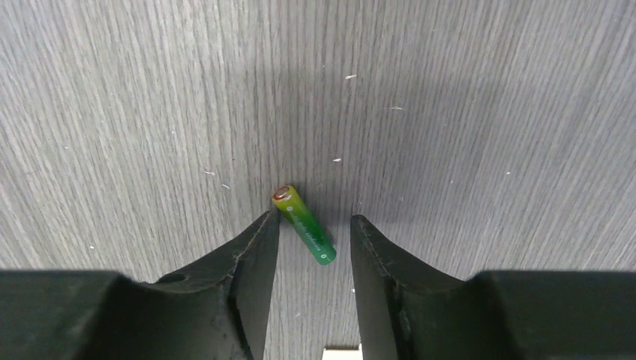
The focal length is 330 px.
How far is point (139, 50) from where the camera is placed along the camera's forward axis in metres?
0.11

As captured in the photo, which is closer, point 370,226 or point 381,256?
point 381,256

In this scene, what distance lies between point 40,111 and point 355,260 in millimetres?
131

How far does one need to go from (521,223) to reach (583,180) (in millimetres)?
33

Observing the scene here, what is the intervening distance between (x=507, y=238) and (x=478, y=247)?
0.049 feet

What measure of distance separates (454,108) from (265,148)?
7.8 centimetres

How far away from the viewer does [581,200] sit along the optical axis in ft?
0.51

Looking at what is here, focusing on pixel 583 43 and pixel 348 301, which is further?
pixel 348 301

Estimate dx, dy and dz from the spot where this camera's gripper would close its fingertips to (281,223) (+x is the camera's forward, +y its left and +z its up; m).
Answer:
(0.004, 0.015, -0.003)

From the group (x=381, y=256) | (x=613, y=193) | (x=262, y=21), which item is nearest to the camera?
(x=381, y=256)

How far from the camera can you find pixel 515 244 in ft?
0.55

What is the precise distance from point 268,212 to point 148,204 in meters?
0.06

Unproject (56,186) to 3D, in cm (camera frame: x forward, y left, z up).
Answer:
(13.7, 11.3, -0.2)

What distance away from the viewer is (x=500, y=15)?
0.11 m

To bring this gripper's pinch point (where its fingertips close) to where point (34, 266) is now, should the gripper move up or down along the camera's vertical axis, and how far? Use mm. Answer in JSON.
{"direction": "down", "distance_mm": 25}

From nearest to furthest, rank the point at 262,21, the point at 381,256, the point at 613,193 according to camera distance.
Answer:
the point at 381,256
the point at 262,21
the point at 613,193

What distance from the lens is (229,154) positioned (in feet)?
0.44

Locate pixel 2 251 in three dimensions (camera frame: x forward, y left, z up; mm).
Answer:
(153, 151, -33)

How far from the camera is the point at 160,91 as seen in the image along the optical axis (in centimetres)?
12.0

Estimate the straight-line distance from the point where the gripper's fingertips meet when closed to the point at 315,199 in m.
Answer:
0.009

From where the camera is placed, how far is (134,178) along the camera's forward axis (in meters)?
0.14

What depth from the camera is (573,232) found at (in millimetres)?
166

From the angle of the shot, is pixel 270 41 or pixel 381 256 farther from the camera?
pixel 270 41

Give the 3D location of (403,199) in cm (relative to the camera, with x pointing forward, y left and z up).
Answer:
(15.0, -3.8, -0.8)

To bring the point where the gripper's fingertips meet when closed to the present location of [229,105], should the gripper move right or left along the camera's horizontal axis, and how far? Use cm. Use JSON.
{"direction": "left", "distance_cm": 3.2}

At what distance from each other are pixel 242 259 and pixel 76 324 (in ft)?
0.19

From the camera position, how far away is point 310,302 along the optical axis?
0.594 ft
